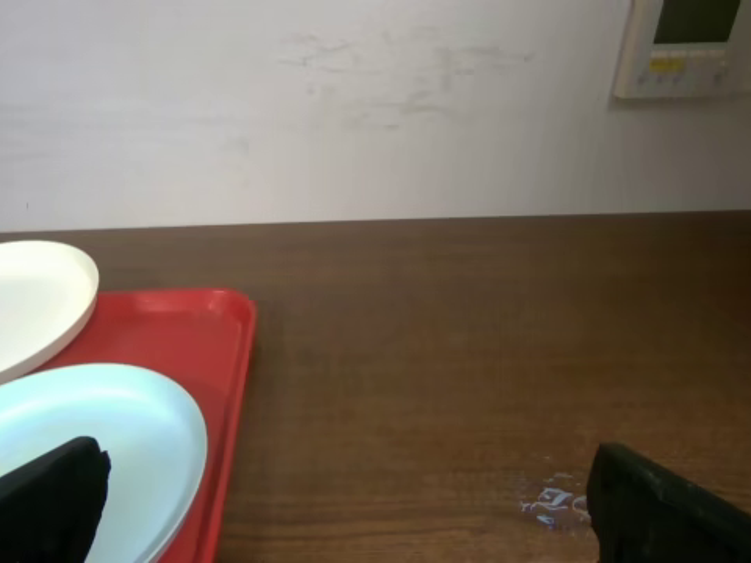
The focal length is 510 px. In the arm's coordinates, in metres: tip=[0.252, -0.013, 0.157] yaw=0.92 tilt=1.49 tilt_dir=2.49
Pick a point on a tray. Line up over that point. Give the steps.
Tray: pixel (232, 360)
Going straight down, the gripper lands: below the image
Offset right in the image ~ -0.090 m
Offset up in the image ~ 0.242 m
Image right, in the arm's axes = (cos(yaw), sin(yaw)) = (cos(0.92), sin(0.92)) = (0.606, 0.796)
Image up, in the arm's axes = (-sin(yaw), cos(yaw)) = (-0.796, 0.606)
Move = offset right * image right + offset up * image up = -0.090 * (0.606, 0.796) + 0.242 * (-0.796, 0.606) = (-0.247, 0.075) m
Goal = tip + move = (0.252, -0.013) + (-0.247, 0.075) = (0.005, 0.062) m
Length of the move = sqrt((-0.247)**2 + 0.075**2) = 0.258 m
Lined up to begin with (within 0.02 m)? 0.258 >= 0.02, so no
